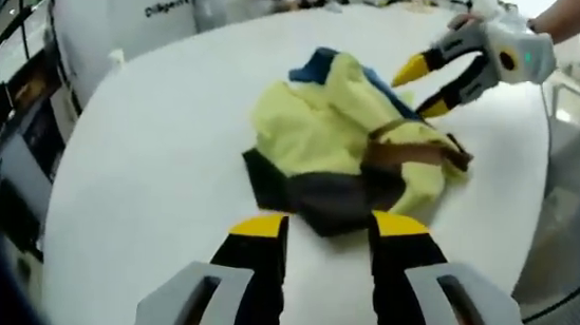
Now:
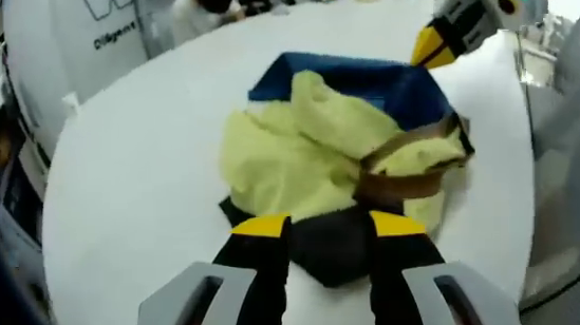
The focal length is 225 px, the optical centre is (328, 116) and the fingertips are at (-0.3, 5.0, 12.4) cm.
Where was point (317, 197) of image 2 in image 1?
[329, 159]
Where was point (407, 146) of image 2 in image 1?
[411, 122]
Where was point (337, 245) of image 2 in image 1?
[341, 202]
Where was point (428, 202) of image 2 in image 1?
[426, 168]
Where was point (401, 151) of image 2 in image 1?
[405, 125]
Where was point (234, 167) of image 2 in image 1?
[265, 118]
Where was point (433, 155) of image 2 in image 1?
[433, 131]
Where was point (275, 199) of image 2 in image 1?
[292, 151]
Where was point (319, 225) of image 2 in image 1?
[325, 181]
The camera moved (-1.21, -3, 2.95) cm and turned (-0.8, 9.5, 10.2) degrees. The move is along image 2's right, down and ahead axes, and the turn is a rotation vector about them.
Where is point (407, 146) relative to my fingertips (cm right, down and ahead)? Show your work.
In image 1: (411, 122)
Lens distortion: small
With the camera's turn undone = (411, 122) rotated by (0.8, -9.5, -10.2) degrees = (370, 108)
Shift in y = 108 - 146 = -38 px
Pixels from centre = 108 - 116 = -8 px
Depth = (focal length · move down - pixels from centre · move ahead) / shift = (225 · (-3) - (-8) · 2.95) / (-38) = (-675 - (-23.6)) / (-38) = -651.4 / (-38) = 17.1 cm
Right of the camera ≈ 6.3 cm
Down from the camera ≈ 2.4 cm
From the fingertips = (right, down, depth) - fingertips = (6.3, 2.4, 17.1) - (-0.3, 5.0, 12.4) = (6.6, -2.6, 4.7) cm
Between the fingers? no
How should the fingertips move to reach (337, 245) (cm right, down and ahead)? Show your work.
In image 1: (341, 202)
Lens distortion: too large to triangulate
Depth by eye ≈ 14.4 cm
Right of the camera ≈ 0.6 cm
Down from the camera ≈ 9.4 cm
From the fingertips = (right, down, depth) - fingertips = (0.6, 9.4, 14.4) - (-0.3, 5.0, 12.4) = (0.9, 4.4, 2.0) cm
Between the fingers? no
